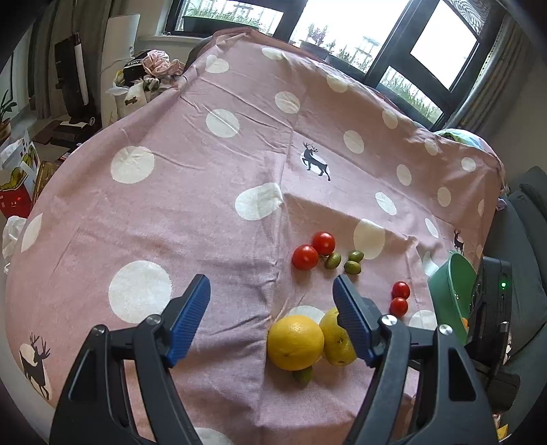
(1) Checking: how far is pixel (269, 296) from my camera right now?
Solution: 7.3 in.
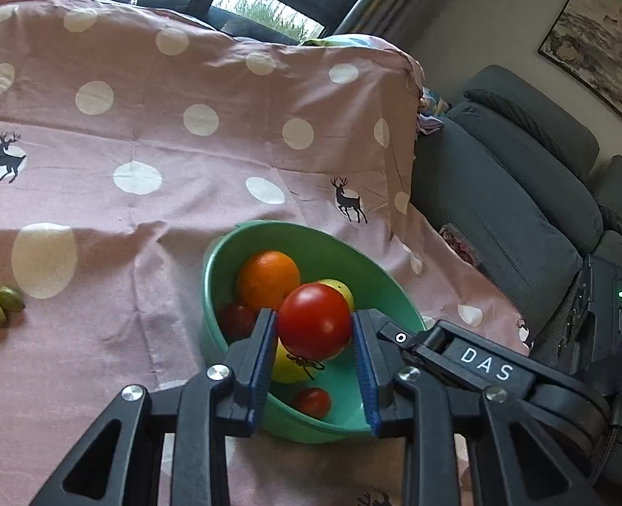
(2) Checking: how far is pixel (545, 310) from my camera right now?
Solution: 21.0 in.
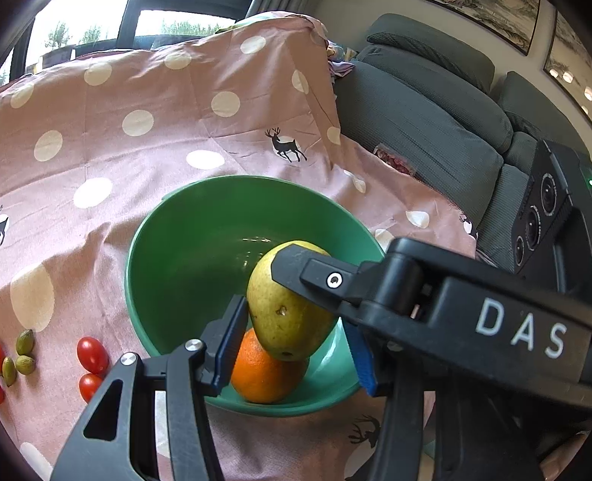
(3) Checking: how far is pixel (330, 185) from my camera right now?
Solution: 17.6 in.
